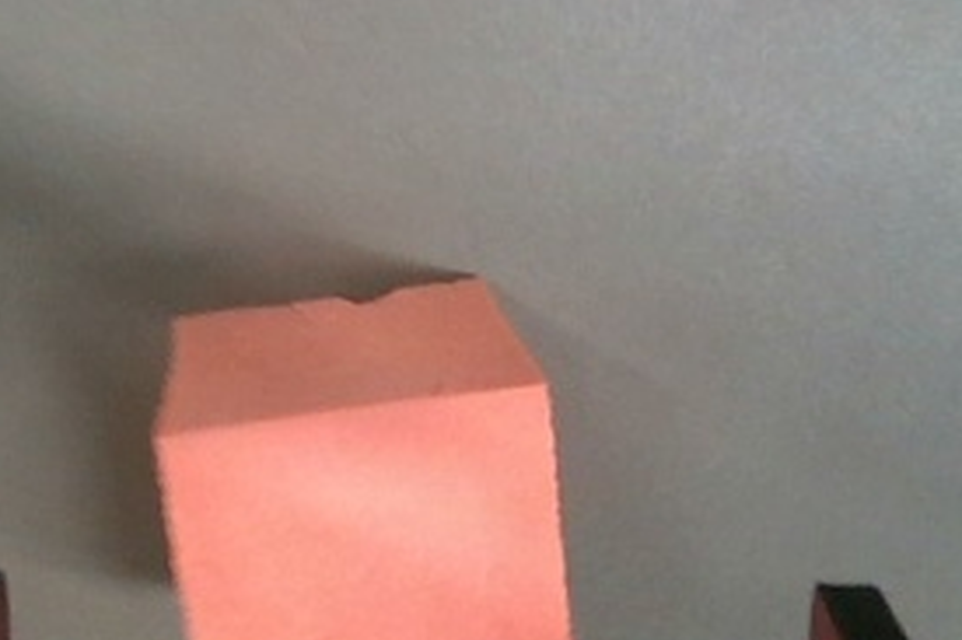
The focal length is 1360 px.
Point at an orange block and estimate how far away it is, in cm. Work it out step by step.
Pixel: (365, 519)
Edges: (168, 550), (559, 494)
Apparent size = √((559 − 168)² + (550 − 494)²) = 395 px
True size ≈ 6.1 cm
Depth = focal length × true size / apparent size = 1360 × 6.1 / 395 = 21.0 cm
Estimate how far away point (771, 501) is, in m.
0.288
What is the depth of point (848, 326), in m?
0.284
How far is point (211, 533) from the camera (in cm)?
20.6
